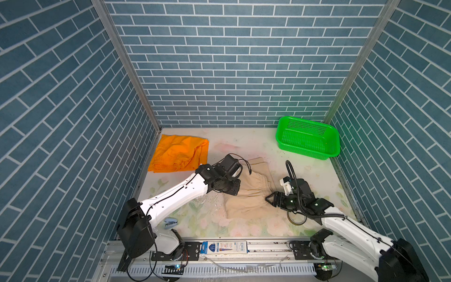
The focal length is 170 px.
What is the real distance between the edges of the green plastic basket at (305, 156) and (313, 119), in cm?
28.3
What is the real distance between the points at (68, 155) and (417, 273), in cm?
105.9
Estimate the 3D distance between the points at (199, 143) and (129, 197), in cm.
48.5
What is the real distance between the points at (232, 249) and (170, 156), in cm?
60.9
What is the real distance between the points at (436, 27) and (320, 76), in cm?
44.7
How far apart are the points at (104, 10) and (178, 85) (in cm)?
42.7
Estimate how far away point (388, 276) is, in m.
0.407
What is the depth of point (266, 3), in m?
0.729
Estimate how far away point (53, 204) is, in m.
0.545
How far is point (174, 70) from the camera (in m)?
0.957
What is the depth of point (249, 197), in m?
0.864
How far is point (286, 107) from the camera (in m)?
1.152
